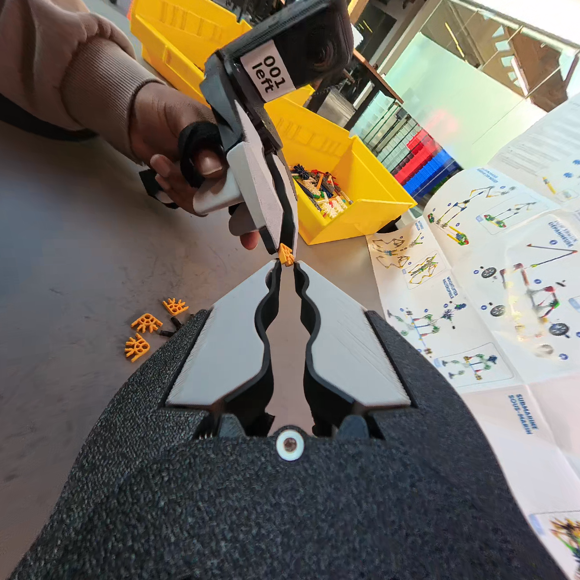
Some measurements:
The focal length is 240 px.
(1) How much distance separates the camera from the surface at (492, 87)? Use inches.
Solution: From the viewpoint of this photo, the surface at (492, 87) is 141.5 inches away.
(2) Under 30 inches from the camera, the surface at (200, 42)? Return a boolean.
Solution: True
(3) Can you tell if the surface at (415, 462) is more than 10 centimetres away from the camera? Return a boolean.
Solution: False
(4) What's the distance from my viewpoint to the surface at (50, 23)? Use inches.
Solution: The distance between the lens and the surface at (50, 23) is 6.6 inches.
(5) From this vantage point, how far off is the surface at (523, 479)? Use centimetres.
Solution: The estimated depth of the surface at (523, 479) from the camera is 24.6 centimetres.
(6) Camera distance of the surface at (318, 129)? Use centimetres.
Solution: In this image, the depth of the surface at (318, 129) is roughly 45.4 centimetres.
